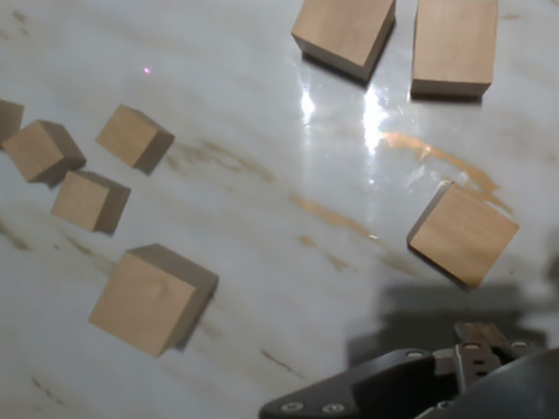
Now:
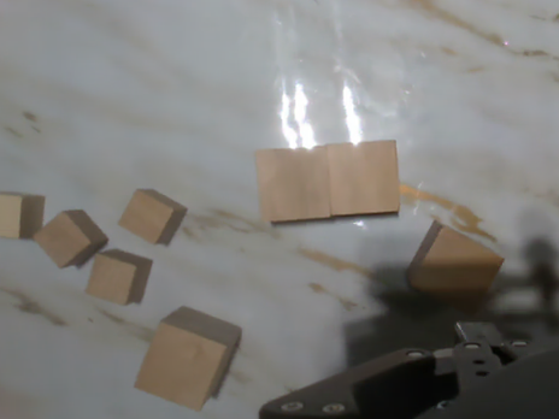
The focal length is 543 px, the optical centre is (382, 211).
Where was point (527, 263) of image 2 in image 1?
[544, 239]
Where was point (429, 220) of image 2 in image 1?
[439, 181]
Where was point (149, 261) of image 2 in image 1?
[127, 190]
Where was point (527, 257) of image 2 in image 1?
[545, 233]
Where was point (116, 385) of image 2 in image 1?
[75, 322]
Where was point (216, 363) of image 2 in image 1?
[182, 305]
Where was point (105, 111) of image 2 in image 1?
[98, 20]
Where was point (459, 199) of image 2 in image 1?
[476, 160]
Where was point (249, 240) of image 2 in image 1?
[239, 179]
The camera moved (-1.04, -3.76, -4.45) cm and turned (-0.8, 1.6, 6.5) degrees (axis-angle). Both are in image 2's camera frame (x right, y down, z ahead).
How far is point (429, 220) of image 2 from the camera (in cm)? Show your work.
Match in image 1: (439, 181)
Lens distortion: small
With the camera's turn undone = (439, 181) rotated by (0.8, -1.6, -6.5) degrees = (420, 168)
Disparity in y = 168 - 220 = -52 px
Pixels from centre = 168 - 211 = -43 px
Depth = (focal length * move down - pixels from centre * move ahead) / disparity = (543 * (-3.76) - (-43) * (-4.45)) / (-52) = (-2041.68 - 191.35) / (-52) = -2233.03 / (-52) = 42.9 cm
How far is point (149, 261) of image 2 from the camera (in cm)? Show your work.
Match in image 1: (127, 190)
Lens distortion: small
With the camera's turn undone = (127, 190) rotated by (0.8, -1.6, -6.5) degrees = (107, 212)
Disparity in y = 212 - 261 = -49 px
Pixels from centre = 212 - 211 = 1 px
Depth = (focal length * move down - pixels from centre * move ahead) / disparity = (543 * (-3.76) - 1 * (-4.45)) / (-49) = (-2041.68 - (-4.45)) / (-49) = -2037.23 / (-49) = 41.6 cm
